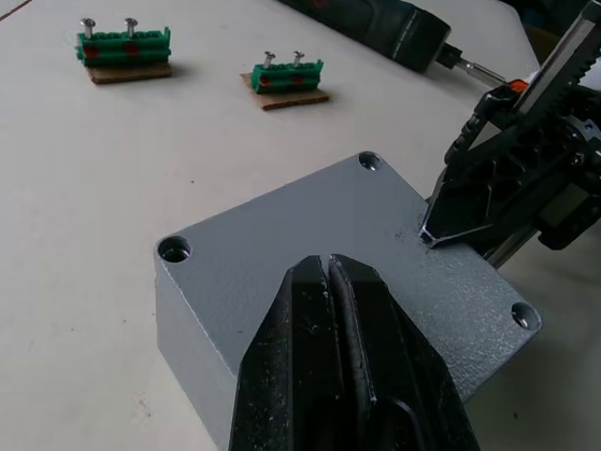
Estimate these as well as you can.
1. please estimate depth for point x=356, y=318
It's roughly 7.1 centimetres from the lens.
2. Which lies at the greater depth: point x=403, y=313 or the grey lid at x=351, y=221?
The grey lid at x=351, y=221 is more distant.
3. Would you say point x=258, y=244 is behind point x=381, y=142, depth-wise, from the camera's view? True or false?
false
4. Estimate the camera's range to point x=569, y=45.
13.7 centimetres or so.
